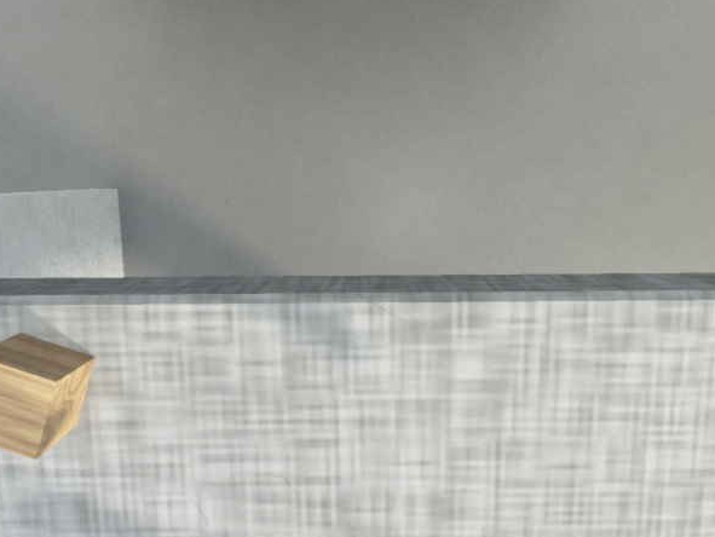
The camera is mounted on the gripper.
How far does the block at [22, 394] lie from the point of view of this shot?
Options: 52.8cm | 105.7cm | 13.2cm | 26.4cm
13.2cm
How far does the camera sit from the spot at pixel [294, 23]?
Options: 94.7cm | 200.4cm | 137.8cm
94.7cm
please estimate depth for the spot at pixel [257, 191]
Options: 66.4cm | 98.6cm | 44.8cm | 146.3cm
98.6cm
camera to the spot at pixel [601, 126] distance pls
Options: 160.0cm | 268.6cm | 95.3cm
95.3cm
Figure out the depth difference between the spot at pixel [666, 46] and the closer spot at pixel [517, 317]
Options: 78.8cm | 19.8cm | 39.5cm | 9.9cm
78.8cm
Does the spot at pixel [338, 123] appear closer to the camera than the spot at pixel [561, 440] in this picture?
Options: Yes | No
No
What is the direct line distance between the block at [22, 394] and the spot at pixel [517, 317]?
Options: 4.0cm | 6.6cm | 2.4cm | 10.8cm
10.8cm
